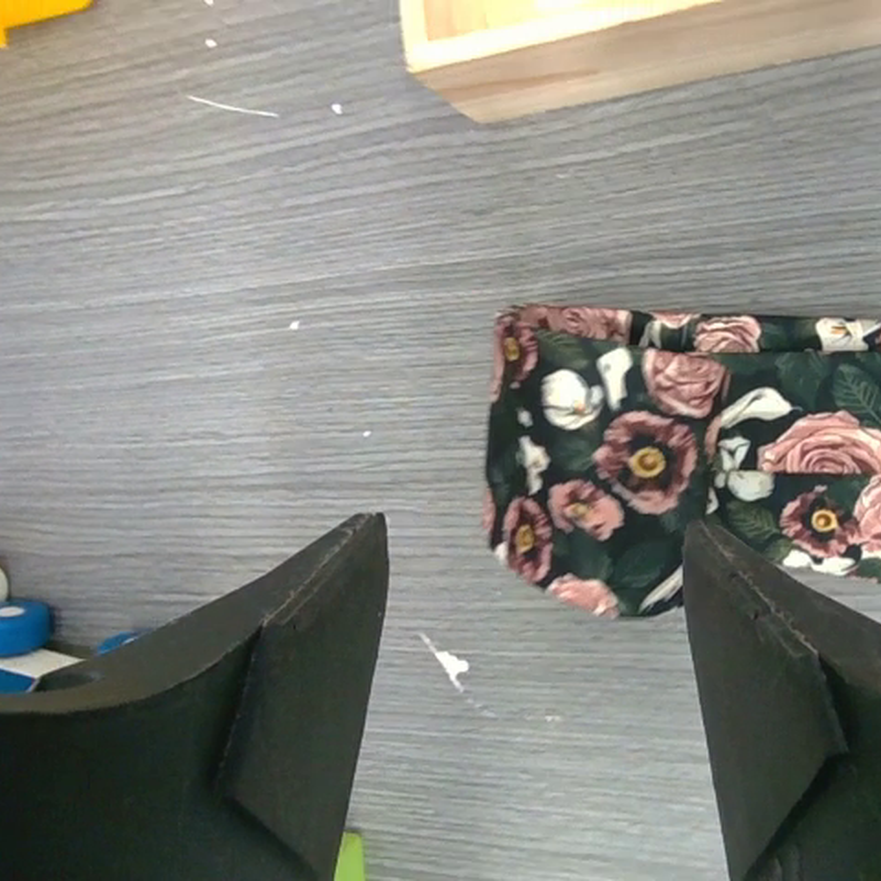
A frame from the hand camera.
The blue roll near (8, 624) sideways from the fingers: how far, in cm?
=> left 20.3
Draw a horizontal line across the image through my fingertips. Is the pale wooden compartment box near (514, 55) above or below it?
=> above
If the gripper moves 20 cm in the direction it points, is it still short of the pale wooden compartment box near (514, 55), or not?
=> no
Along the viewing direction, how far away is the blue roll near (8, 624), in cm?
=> 30.1
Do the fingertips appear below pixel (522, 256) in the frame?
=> yes
